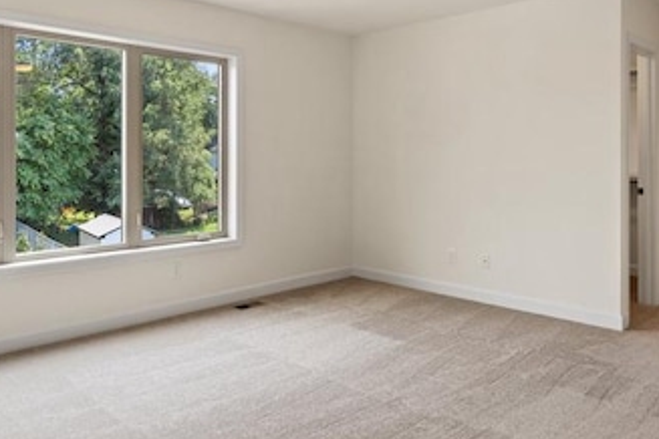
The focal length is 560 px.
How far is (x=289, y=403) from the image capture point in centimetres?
300

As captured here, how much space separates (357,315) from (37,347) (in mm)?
2398

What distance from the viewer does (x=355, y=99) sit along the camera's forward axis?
19.5 feet

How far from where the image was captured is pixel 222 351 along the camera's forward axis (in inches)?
146

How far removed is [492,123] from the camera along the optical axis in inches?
196

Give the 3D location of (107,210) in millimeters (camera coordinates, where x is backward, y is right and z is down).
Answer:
(-4183, -1730, -74)

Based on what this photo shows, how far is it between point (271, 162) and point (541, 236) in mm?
2358

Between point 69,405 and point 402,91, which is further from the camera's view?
point 402,91

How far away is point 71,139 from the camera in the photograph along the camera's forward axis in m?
3.90

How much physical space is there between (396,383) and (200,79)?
9.67ft

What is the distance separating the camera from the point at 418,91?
5.42m

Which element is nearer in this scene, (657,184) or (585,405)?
(585,405)

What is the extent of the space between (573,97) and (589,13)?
2.06ft

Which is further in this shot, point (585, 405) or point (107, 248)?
point (107, 248)

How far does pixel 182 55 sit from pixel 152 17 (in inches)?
18.5

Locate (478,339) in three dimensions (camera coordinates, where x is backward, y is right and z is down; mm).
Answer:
(-4154, 1010, 820)

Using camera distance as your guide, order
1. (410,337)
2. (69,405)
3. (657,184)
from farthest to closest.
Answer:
(657,184) → (410,337) → (69,405)

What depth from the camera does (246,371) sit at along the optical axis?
341 centimetres

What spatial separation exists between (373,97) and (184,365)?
3436 mm

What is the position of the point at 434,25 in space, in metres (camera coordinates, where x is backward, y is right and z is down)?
(-5.24, 0.94, -1.82)

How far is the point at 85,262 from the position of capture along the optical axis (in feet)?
12.7

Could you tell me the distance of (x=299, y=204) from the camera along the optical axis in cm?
547

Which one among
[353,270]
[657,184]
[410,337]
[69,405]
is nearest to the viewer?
[69,405]
